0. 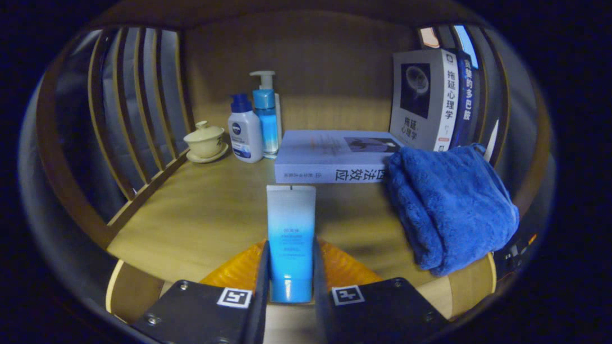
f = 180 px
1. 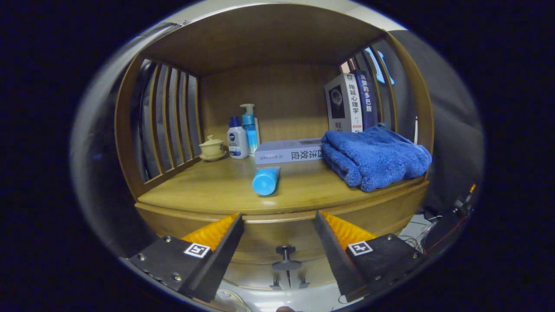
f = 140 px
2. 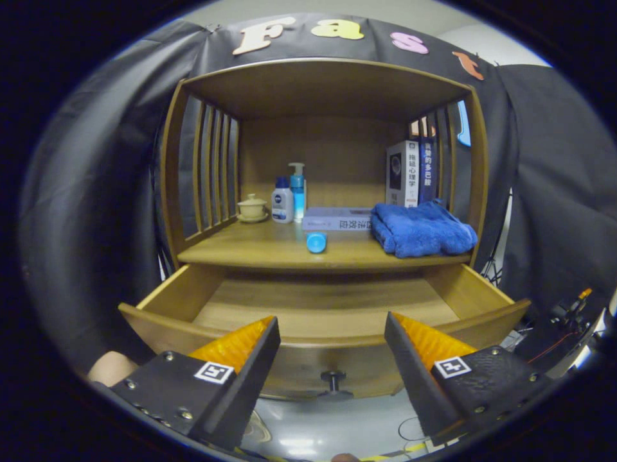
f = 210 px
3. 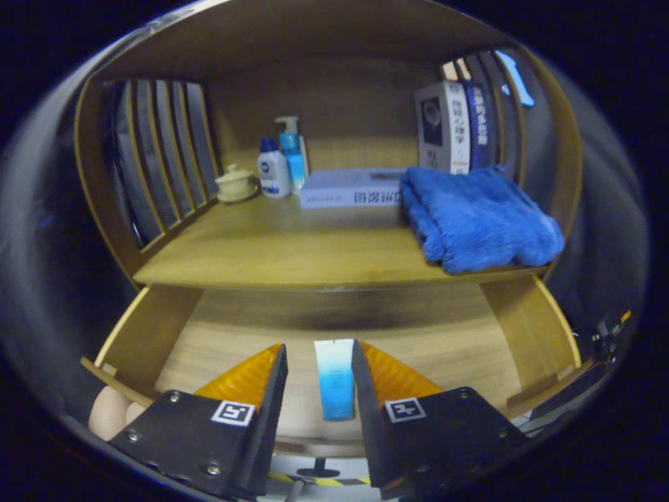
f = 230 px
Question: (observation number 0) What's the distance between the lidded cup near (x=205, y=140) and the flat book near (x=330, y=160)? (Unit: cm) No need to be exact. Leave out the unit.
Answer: 22

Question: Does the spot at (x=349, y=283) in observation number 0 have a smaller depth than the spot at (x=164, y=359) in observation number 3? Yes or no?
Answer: yes

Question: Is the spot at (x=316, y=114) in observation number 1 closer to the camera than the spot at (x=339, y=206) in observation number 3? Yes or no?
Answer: no

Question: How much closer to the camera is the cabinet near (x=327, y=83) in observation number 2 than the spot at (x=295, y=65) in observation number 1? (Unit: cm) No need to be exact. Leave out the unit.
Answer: 7

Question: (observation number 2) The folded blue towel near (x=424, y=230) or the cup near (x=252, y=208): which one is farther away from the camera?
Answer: cup

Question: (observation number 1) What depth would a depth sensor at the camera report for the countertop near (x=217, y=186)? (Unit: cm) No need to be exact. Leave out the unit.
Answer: 23

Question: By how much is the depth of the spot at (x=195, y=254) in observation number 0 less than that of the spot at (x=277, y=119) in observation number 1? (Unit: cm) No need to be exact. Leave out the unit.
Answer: 32

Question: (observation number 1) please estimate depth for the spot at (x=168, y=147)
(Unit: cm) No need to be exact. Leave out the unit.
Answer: 28

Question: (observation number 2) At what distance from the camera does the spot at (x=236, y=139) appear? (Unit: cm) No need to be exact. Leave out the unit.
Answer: 58

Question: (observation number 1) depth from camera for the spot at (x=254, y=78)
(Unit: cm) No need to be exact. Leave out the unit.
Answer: 42

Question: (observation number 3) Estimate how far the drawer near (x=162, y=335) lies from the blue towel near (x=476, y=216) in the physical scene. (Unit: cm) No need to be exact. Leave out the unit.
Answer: 42

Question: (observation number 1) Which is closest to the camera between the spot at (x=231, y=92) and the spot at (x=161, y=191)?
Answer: spot at (x=161, y=191)

